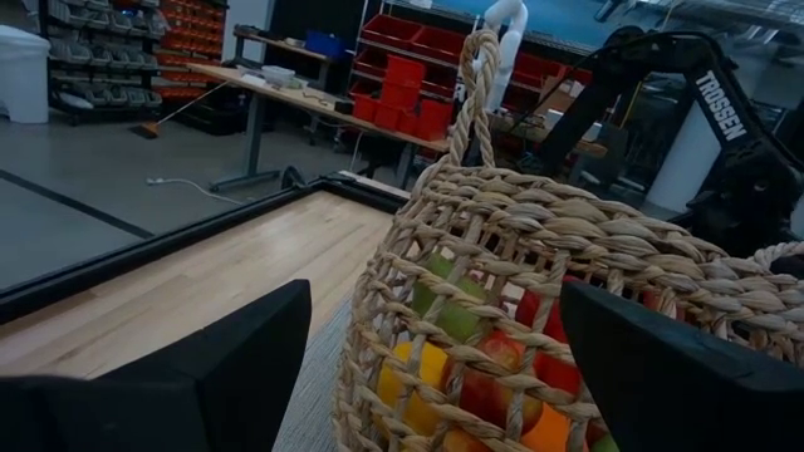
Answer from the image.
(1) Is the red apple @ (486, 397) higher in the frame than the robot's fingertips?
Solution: No.
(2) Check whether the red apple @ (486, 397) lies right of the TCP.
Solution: Yes
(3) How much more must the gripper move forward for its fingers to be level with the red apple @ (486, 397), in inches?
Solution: 1.5 in along the approach axis.
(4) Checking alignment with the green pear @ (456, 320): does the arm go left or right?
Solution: Right for the green pear @ (456, 320).
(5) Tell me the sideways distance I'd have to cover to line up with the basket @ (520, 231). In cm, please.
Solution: Should be 4.3 cm to the right.
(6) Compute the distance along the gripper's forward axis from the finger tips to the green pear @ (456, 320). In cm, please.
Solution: It's 6.2 cm.
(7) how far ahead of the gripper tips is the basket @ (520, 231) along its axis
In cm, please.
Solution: Looks like 8.0 cm.
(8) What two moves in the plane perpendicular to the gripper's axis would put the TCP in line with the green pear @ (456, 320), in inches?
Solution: The gripper should go 0.5 in to the right and 1.8 in down.
